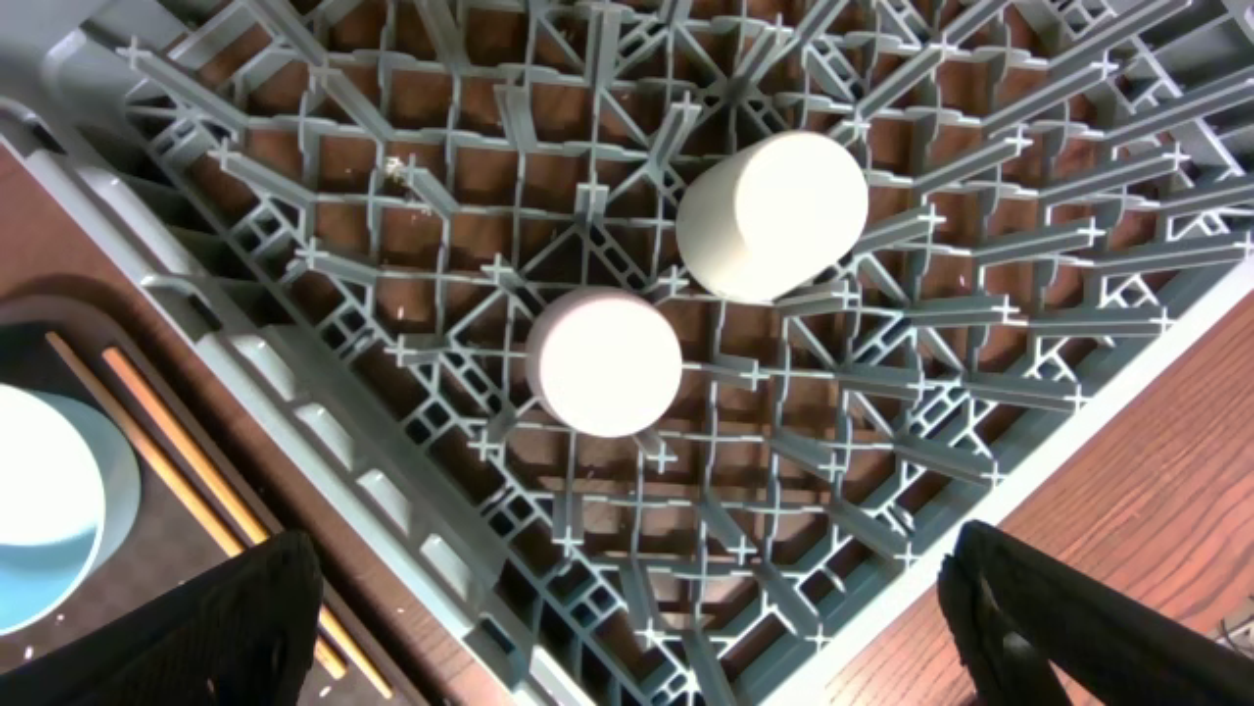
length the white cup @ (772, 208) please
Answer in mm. It's 91 millimetres long.
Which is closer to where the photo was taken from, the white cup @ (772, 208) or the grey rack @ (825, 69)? The white cup is closer to the camera.
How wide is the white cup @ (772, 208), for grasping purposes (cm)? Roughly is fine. It's about 6 centimetres across.
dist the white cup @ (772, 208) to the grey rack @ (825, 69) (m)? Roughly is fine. It comes to 0.14 metres.
